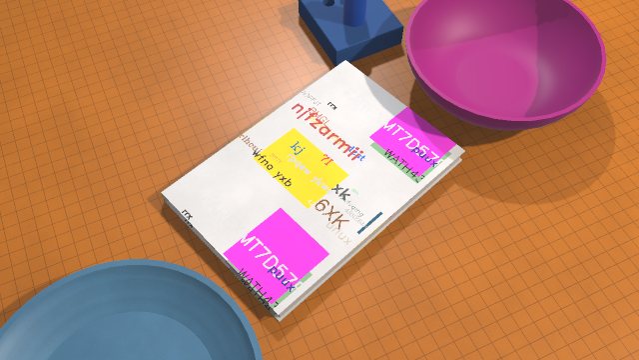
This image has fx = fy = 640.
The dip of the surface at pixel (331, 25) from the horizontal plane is 0°.
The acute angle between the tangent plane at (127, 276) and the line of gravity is 54°.
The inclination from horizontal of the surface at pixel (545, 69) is 29°.
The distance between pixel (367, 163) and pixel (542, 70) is 17.0 cm.
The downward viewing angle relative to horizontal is 57°.
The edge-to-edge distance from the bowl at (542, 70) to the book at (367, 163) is 1.4 cm.
